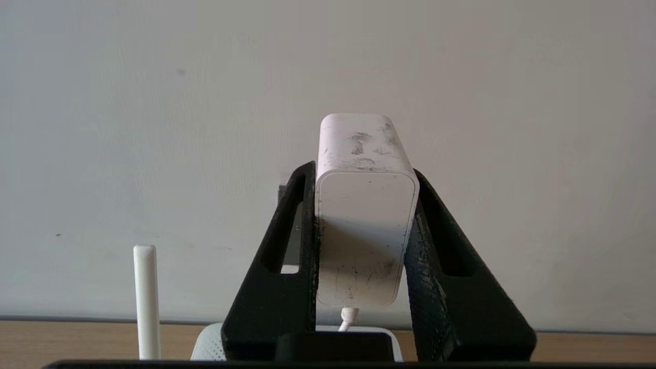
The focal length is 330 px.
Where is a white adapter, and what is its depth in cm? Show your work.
Position in the image: (367, 183)
Edges: (315, 209), (414, 211)
Size in pixels = √((414 - 315)² + (211 - 209)²) = 99 px
Real size ≈ 2.9 cm
Distance from the camera = focal length × real size / size in pixels = 330 × 2.9 / 99 = 9.7 cm
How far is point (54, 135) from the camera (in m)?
0.25
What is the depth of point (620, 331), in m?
0.43
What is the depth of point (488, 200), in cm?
32.5
